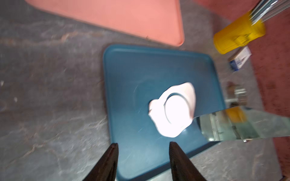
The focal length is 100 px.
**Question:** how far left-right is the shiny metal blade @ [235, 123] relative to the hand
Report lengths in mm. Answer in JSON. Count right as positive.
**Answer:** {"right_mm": 190}

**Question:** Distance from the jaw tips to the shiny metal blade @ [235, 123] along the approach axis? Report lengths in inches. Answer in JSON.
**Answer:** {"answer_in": 3.7}

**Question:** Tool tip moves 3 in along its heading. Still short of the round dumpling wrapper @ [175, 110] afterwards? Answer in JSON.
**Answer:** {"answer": true}

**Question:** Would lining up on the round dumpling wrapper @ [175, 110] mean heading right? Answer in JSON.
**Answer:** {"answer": true}

